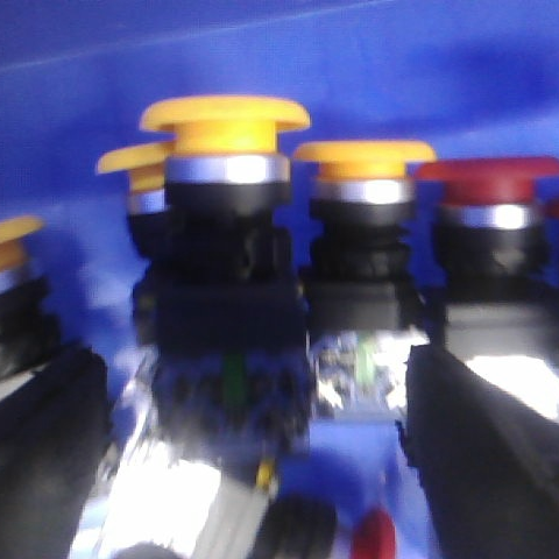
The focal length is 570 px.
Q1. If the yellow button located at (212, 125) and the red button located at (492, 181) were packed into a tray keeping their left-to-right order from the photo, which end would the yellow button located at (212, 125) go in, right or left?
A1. left

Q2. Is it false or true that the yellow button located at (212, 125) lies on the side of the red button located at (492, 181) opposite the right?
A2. true

